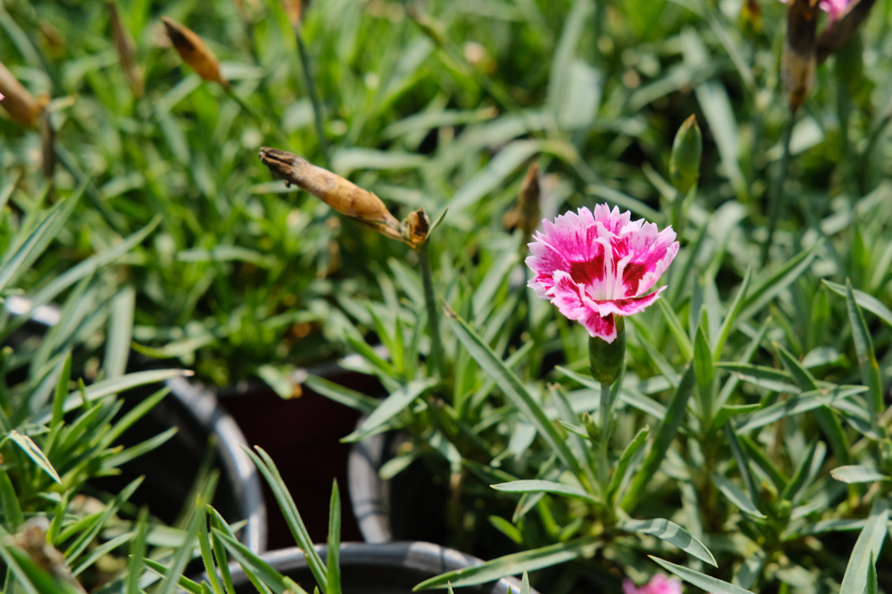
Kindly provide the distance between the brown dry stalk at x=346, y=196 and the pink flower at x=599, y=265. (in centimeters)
My estimate is 5.8 centimeters.
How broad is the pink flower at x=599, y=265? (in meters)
Somewhere near 0.030 meters.
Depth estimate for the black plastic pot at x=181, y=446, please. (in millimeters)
I'd estimate 335 millimeters.
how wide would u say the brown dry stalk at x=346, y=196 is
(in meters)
It measures about 0.007 meters.
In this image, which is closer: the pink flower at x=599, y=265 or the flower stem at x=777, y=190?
The pink flower is closer to the camera.
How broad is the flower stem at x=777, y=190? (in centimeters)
Approximately 0.3 centimeters.
